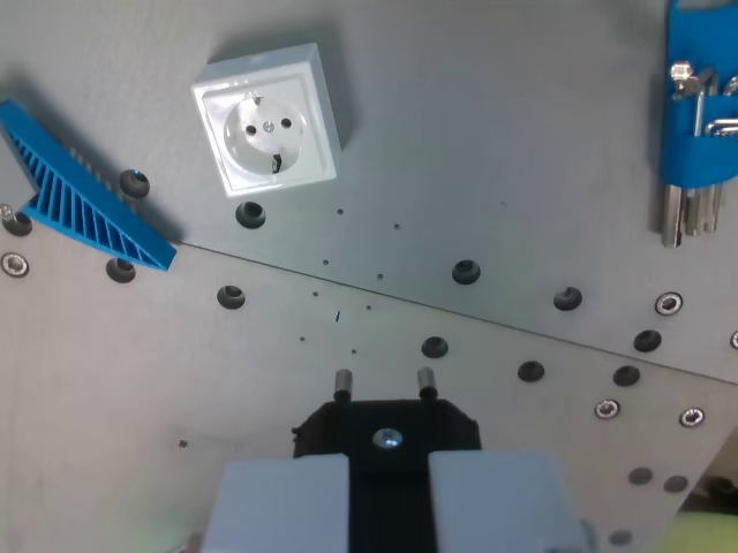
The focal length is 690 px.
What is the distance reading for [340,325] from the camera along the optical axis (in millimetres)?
466

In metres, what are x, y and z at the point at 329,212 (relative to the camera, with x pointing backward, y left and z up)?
(-0.428, 0.024, 0.042)

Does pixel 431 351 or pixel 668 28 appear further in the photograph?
pixel 431 351

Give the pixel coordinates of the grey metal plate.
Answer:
[509,150]

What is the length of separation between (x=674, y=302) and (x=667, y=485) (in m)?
0.162

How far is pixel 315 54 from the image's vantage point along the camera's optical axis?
365 mm

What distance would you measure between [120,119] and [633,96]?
289 millimetres

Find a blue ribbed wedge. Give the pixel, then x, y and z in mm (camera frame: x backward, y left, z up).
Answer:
[87,196], at (-390, 155, 46)

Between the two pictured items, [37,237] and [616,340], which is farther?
[616,340]

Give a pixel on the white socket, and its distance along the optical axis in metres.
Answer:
(265, 122), 0.369 metres

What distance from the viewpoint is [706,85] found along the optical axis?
1.251ft

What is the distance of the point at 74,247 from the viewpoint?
1.445ft

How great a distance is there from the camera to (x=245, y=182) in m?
0.368

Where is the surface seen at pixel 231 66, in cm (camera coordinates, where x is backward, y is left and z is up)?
(-37.0, 7.2, 11.2)

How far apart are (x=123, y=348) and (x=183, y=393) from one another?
0.052 m

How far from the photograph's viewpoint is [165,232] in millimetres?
435

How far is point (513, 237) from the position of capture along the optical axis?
436 millimetres

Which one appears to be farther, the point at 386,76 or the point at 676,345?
the point at 676,345

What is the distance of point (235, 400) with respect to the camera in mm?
496

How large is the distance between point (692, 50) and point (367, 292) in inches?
9.07

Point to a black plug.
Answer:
[385, 429]
